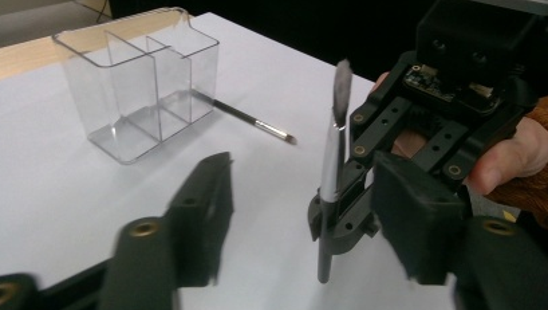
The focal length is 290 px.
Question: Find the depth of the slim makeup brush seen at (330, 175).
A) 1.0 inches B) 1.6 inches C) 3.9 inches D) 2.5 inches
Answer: C

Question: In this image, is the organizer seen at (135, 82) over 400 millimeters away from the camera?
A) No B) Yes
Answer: A

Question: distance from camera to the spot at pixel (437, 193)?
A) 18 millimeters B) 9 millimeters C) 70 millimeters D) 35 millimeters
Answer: C

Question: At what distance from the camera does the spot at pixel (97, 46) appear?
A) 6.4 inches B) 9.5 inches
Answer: B

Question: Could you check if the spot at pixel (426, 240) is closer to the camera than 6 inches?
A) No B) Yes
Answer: B

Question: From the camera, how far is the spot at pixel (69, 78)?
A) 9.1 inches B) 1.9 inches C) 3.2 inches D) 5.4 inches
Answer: A

